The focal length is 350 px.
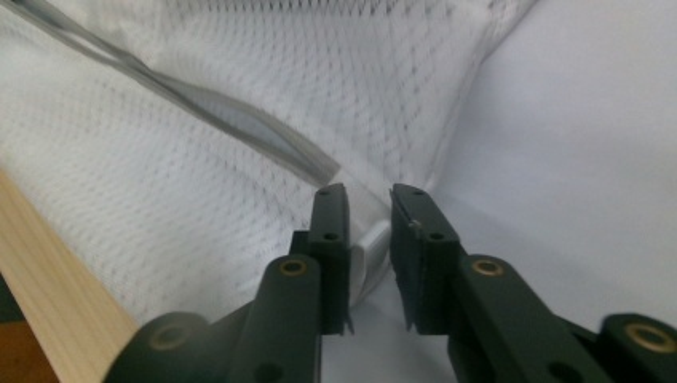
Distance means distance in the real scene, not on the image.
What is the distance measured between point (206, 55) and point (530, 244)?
176mm

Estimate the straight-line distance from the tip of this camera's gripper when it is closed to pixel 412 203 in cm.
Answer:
2.5

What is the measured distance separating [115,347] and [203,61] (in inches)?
5.50

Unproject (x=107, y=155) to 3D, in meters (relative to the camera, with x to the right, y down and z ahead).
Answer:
(-0.119, -0.018, 0.179)

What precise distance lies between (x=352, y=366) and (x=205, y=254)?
0.068 metres

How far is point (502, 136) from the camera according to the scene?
0.481ft

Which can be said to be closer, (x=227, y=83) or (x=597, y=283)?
(x=597, y=283)

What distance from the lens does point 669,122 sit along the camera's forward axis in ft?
0.438

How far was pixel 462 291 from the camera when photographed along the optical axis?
66mm

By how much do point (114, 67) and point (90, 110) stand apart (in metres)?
0.032

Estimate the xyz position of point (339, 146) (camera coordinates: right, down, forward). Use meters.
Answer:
(0.001, -0.018, 0.142)

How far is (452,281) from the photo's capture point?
0.234ft

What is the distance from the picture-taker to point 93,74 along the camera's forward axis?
0.690 ft

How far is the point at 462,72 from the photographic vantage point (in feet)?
0.428

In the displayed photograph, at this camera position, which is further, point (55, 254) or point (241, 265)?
point (55, 254)

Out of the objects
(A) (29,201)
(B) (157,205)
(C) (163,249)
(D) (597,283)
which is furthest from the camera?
(A) (29,201)

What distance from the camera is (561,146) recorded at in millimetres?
139

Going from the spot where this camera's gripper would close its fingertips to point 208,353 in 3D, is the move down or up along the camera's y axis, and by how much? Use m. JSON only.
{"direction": "down", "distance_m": 0.018}

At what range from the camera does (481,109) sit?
0.507 ft

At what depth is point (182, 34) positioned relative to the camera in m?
0.193

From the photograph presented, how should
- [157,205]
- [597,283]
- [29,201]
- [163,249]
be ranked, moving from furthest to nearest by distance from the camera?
[29,201], [157,205], [163,249], [597,283]

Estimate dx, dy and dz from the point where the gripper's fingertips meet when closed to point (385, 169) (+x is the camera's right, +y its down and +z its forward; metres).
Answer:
(0.009, -0.015, 0.019)

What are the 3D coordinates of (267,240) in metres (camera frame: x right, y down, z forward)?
(-0.026, 0.018, 0.130)

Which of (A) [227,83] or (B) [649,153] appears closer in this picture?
(B) [649,153]

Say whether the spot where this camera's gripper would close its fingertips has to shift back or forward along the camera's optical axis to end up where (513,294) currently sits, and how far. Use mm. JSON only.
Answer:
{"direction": "back", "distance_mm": 51}

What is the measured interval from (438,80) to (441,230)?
74mm

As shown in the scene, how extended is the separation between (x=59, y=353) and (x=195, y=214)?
0.269 feet
